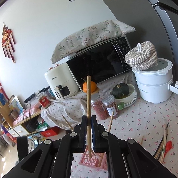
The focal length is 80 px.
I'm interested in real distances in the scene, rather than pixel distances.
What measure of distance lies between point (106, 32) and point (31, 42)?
0.88 meters

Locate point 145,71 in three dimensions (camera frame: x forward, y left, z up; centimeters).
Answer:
(30.3, -24.8, 8.1)

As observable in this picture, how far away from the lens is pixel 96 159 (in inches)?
9.15

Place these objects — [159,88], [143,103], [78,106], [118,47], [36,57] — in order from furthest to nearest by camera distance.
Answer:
[36,57]
[78,106]
[118,47]
[143,103]
[159,88]

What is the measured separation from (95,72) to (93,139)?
528 mm

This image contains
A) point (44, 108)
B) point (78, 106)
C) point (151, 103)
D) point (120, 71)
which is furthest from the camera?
point (44, 108)

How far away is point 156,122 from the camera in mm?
255

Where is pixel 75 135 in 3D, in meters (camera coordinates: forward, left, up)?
(0.071, 0.013, -0.044)

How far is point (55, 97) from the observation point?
2.617 ft

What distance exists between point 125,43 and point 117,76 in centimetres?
26.6

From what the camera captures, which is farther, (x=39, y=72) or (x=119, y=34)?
(x=39, y=72)

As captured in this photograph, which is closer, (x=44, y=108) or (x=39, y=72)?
(x=44, y=108)

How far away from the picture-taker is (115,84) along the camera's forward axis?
2.092 ft

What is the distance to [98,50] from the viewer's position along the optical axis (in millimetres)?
512

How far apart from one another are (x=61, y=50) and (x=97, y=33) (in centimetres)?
25.4

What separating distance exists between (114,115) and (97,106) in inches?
4.06

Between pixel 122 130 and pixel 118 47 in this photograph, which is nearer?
pixel 122 130

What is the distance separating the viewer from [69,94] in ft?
2.27

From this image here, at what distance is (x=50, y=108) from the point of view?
71.6 centimetres

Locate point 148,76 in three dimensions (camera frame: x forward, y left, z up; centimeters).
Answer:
(29.0, -25.0, 6.0)

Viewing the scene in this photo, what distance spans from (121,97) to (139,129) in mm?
188

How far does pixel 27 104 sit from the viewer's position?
0.92 meters

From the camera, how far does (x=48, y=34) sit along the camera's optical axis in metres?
0.73
